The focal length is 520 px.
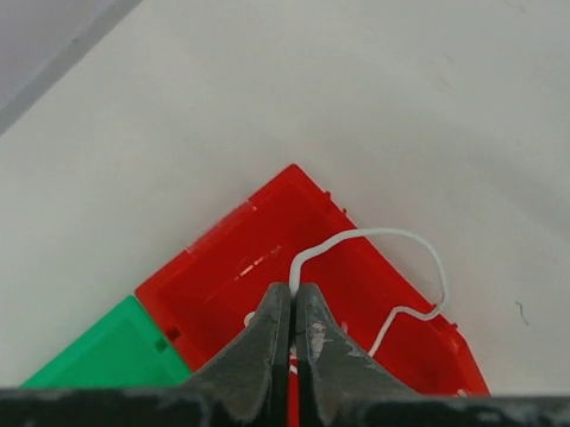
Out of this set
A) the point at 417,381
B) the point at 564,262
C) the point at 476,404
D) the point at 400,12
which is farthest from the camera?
the point at 400,12

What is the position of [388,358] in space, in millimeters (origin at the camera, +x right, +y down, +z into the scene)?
(68, 95, 333)

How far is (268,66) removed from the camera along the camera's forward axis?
41.6 centimetres

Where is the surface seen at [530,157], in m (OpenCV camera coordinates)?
(0.179, -0.041, 0.368)

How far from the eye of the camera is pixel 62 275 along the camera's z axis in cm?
38.4

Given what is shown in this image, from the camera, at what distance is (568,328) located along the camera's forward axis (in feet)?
1.087

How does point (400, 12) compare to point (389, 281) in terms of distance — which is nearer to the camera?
point (389, 281)

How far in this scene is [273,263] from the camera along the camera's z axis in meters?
0.362

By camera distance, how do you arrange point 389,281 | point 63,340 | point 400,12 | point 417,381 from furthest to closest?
point 400,12
point 63,340
point 417,381
point 389,281

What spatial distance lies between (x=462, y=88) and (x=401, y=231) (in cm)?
12.5

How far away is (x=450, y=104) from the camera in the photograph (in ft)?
1.273

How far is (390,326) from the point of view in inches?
12.67

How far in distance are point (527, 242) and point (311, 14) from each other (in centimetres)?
24.6

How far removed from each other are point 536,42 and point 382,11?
0.401 ft

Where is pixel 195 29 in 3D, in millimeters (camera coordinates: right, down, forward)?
(-74, -153, 434)

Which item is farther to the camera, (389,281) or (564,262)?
(564,262)

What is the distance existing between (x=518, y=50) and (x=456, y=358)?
0.256m

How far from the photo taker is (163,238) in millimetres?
383

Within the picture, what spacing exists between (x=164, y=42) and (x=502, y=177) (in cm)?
29.0

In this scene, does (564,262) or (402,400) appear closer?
(402,400)

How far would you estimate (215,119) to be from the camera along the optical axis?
16.04 inches

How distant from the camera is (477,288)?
0.346 meters

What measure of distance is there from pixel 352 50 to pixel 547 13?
6.16 inches
